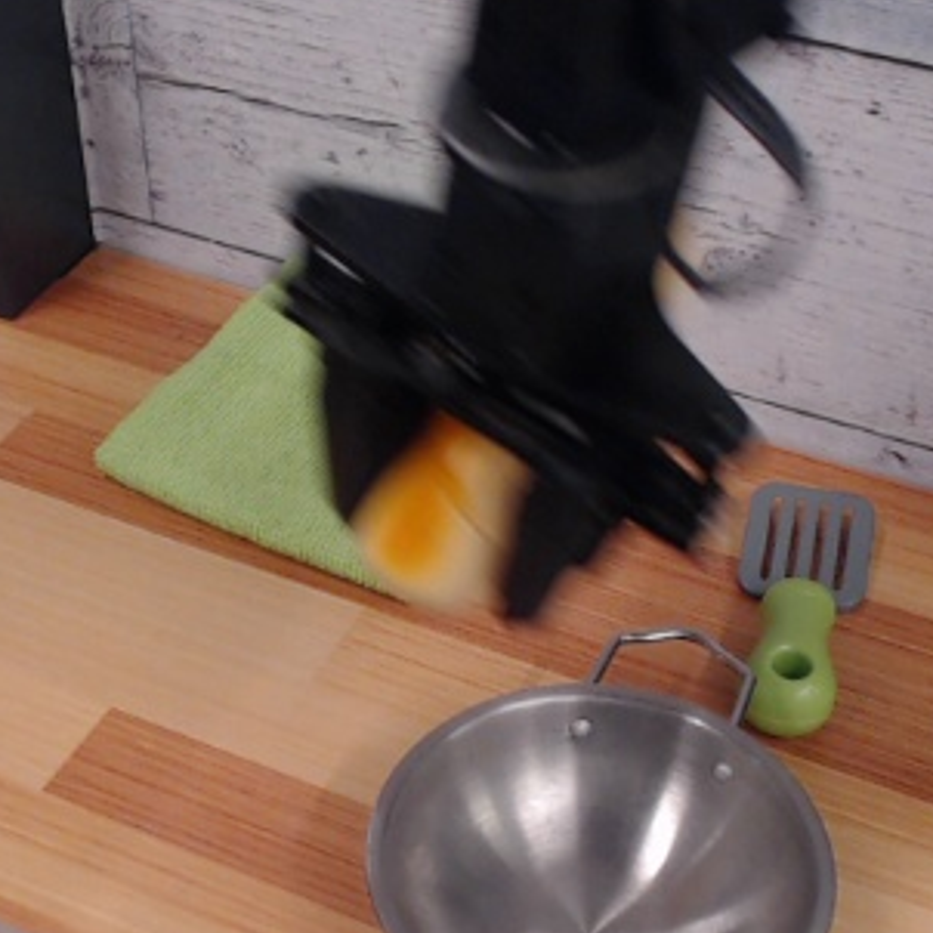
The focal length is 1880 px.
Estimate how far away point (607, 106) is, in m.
0.301
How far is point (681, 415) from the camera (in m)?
0.344
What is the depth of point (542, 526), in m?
0.365
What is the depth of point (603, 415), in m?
0.345
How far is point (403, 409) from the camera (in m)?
0.391
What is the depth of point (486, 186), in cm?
31.2
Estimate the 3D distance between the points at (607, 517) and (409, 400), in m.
0.055
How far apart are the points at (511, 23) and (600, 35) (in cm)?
1.8
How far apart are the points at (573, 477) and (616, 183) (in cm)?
6.2
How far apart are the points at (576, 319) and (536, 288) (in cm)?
1.4
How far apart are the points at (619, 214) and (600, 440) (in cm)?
4.4
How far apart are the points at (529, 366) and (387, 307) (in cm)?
3.8
